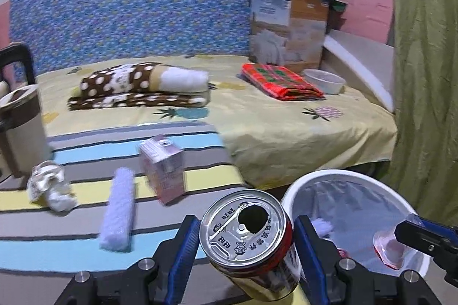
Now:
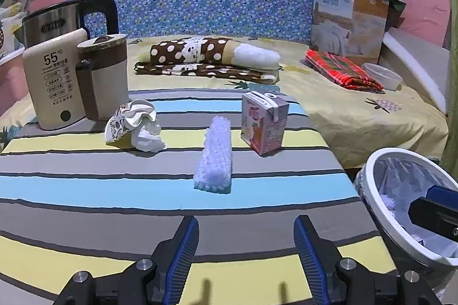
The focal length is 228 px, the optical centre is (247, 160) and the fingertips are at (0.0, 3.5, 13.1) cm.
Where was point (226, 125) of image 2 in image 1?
[129, 177]
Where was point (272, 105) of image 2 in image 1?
[162, 157]
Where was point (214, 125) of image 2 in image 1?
[117, 178]
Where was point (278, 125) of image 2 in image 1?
[173, 175]
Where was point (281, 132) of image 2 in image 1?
[181, 180]
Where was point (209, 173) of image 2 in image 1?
[107, 234]
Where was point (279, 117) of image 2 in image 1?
[174, 167]
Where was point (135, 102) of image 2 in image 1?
[45, 163]
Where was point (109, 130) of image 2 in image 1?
[29, 189]
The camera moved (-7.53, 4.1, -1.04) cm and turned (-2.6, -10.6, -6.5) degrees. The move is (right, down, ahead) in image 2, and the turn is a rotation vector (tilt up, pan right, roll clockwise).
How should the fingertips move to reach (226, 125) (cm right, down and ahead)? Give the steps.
Match in image 1: (129, 177)
Lens distortion: too large to triangulate
Depth by eye ≈ 29.2 cm
Right of the camera = (x - centre x) * depth / focal length = (226 - 247) * 29.2 / 228 = -2.7 cm
Down from the camera = (y - centre y) * depth / focal length = (125 - 160) * 29.2 / 228 = -4.5 cm
From the fingertips = (right, down, depth) - fingertips = (-2.7, -4.5, 29.2) - (0.0, 3.5, 13.1) = (-2.7, -8.0, 16.1) cm
Would closing now pinch that exact spot? no
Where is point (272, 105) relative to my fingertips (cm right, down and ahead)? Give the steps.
Match in image 1: (162, 157)
Lens distortion: too large to triangulate
Depth by eye ≈ 26.1 cm
Right of the camera ≈ 2.9 cm
Down from the camera ≈ -6.5 cm
From the fingertips = (right, down, depth) - fingertips = (2.9, -6.5, 26.1) - (0.0, 3.5, 13.1) = (2.9, -10.0, 13.0) cm
Would closing now pinch that exact spot? no
